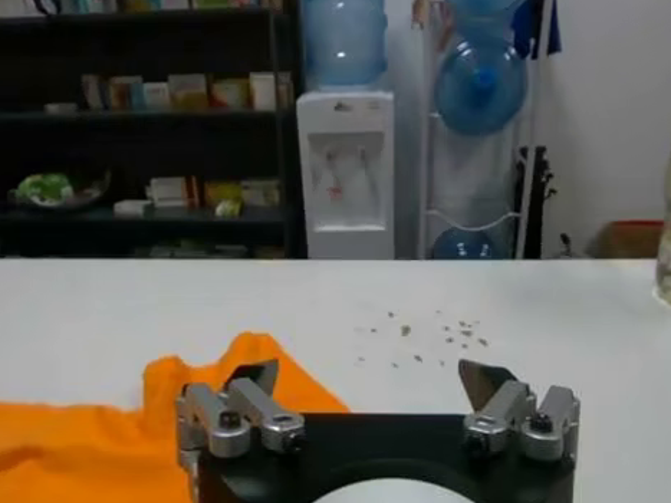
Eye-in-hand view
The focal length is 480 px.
What's the depth to pixel (365, 199)? Answer in m. Digits only.
1.54
Pixel (516, 361) and pixel (461, 76): which one is nearer to the camera?
pixel (516, 361)
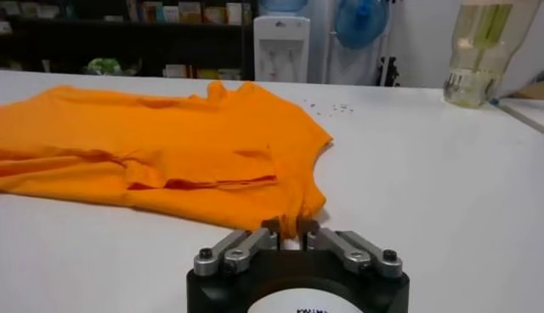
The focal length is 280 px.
What's the depth to pixel (215, 70)? Answer in m. Digits only.
1.87
Pixel (70, 93) and pixel (524, 134): which one is nearer to the camera?
pixel (524, 134)
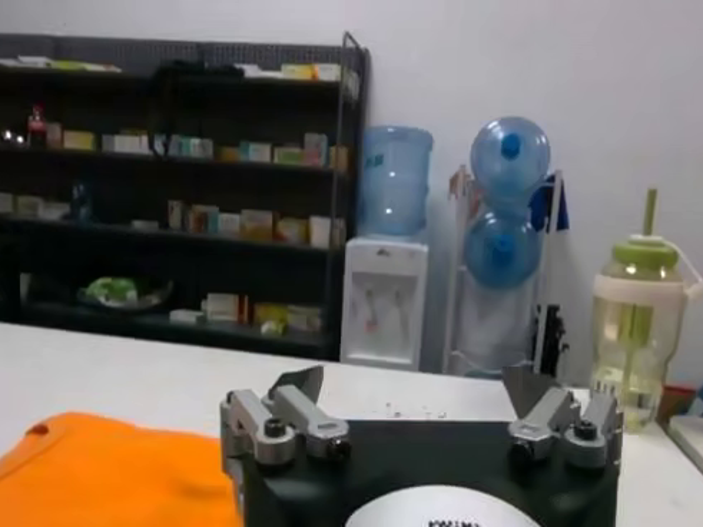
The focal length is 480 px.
What's the depth to pixel (42, 189)? Answer in m. Digits only.
2.37
Pixel (17, 53) and pixel (218, 235): which one is nearer to the camera?
pixel (218, 235)
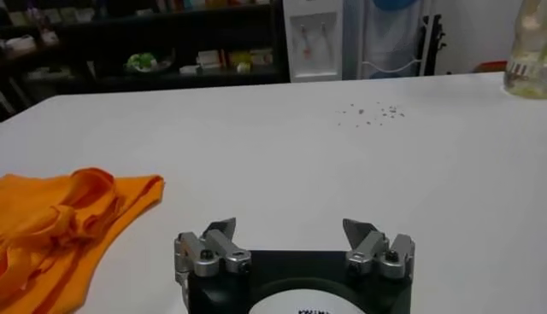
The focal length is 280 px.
What's the depth to pixel (437, 235)? Answer in m. Digits only.
0.28
Pixel (272, 18) and pixel (151, 202): which one is nearer to the camera?
pixel (151, 202)
